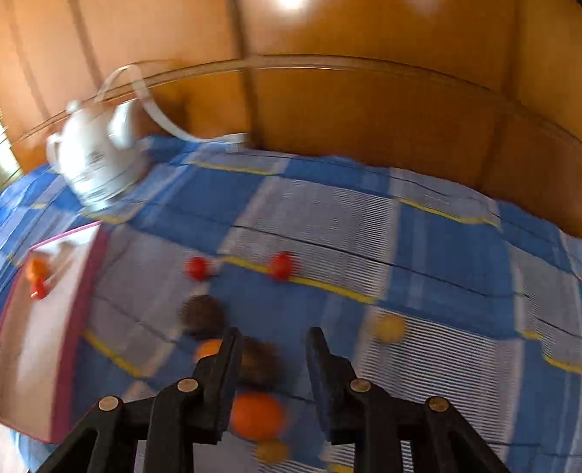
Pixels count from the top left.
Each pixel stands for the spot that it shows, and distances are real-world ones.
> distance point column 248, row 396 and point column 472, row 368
20.7 centimetres
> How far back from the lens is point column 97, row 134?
31.5 centimetres
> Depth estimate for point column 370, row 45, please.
27.7 centimetres
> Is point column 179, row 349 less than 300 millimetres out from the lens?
yes
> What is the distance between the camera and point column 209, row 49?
34.0 centimetres
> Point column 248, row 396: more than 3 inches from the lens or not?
yes
